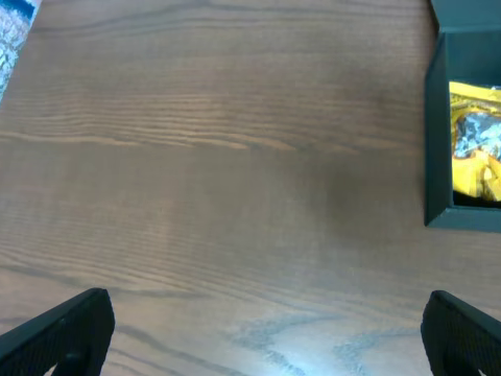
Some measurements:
distance gripper fingertips→the yellow candy bag @ 497,119?

roughly 32.9 centimetres

